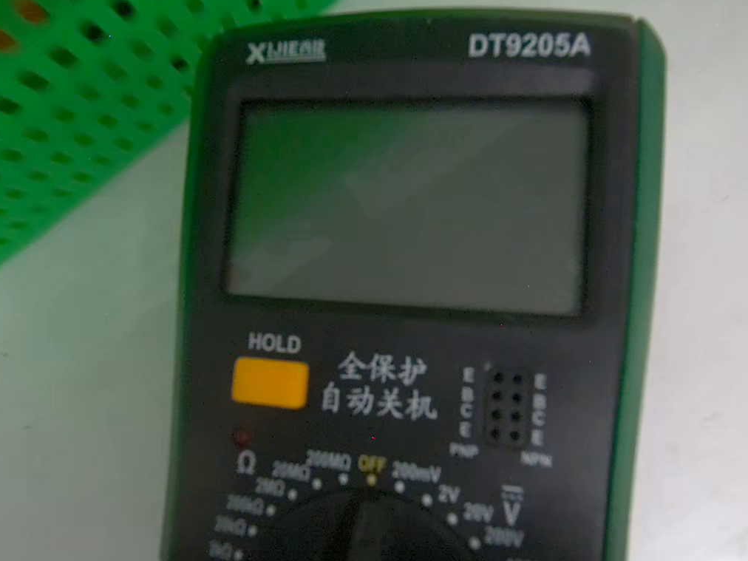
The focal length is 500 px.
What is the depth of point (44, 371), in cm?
14.7
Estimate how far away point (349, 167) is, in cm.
9.0
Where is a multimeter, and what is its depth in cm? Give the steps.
Position in the image: (428, 157)
Opposite edges: (177, 380), (638, 413)
Apparent size = sqrt((638 - 177)^2 + (413 - 380)^2) = 462 px
True size: about 7.9 cm
Distance = focal length * true size / apparent size = 500 * 7.9 / 462 = 8.5 cm
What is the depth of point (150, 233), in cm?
14.5
